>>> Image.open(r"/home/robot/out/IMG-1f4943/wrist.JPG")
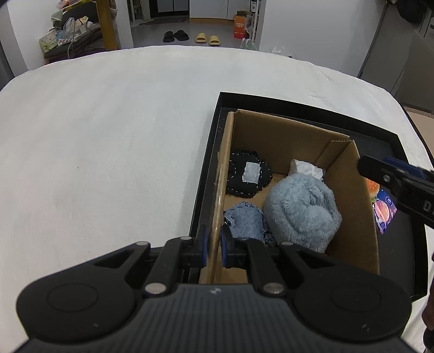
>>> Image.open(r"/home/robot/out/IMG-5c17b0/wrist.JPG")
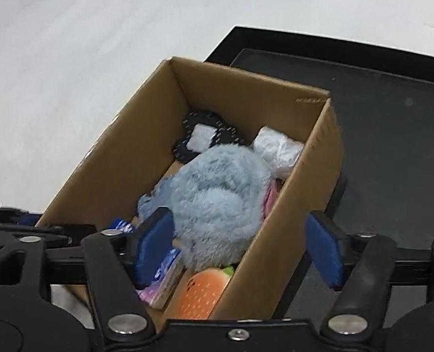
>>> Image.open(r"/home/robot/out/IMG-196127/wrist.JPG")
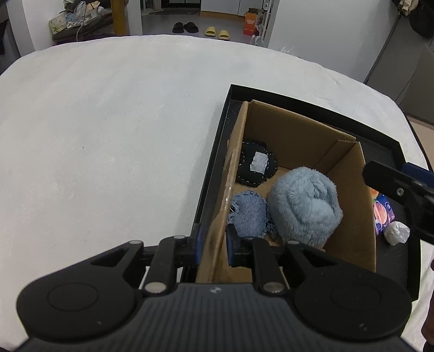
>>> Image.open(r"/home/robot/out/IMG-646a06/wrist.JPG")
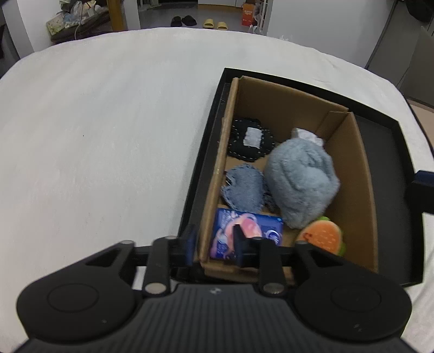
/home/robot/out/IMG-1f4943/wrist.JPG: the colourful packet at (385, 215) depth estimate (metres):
0.231
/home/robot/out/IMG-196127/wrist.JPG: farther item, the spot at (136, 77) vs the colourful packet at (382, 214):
spot at (136, 77)
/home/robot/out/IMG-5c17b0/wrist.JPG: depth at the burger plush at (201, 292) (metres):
0.242
